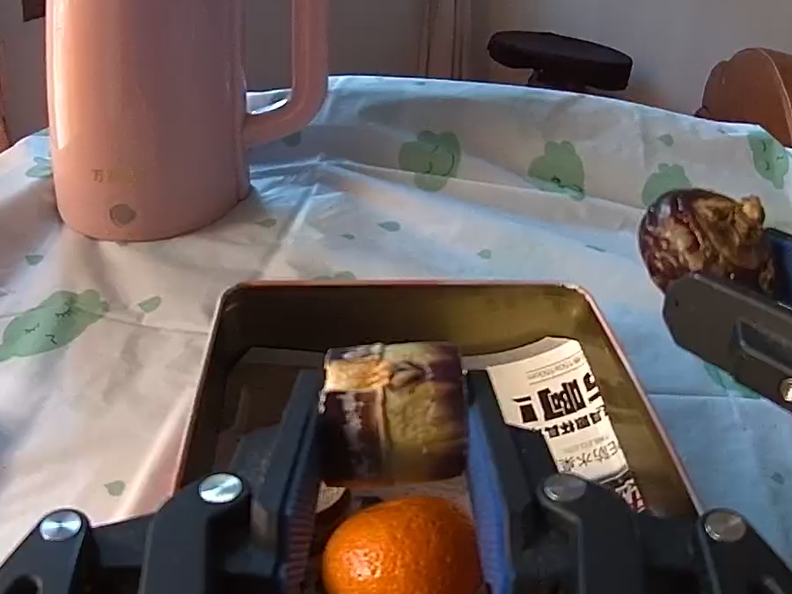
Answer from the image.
Query: Would the mottled purple-and-tan fruit at (393, 423) have a smaller row number than the pink electric kettle in an image array where row 0 is the top?
Result: no
Query: If the mottled purple-and-tan fruit at (393, 423) drifted to the right in the image and the pink electric kettle didn't move, would the two get closer horizontally?
Result: no
Query: In a depth image where larger numbers mean farther from the camera, which would have the smaller value, the mottled purple-and-tan fruit at (393, 423) or the pink electric kettle?
Result: the mottled purple-and-tan fruit
Query: If a horizontal line swept down the image from its top edge, which would it touch first, the mottled purple-and-tan fruit at (393, 423) or the pink electric kettle?
Result: the pink electric kettle
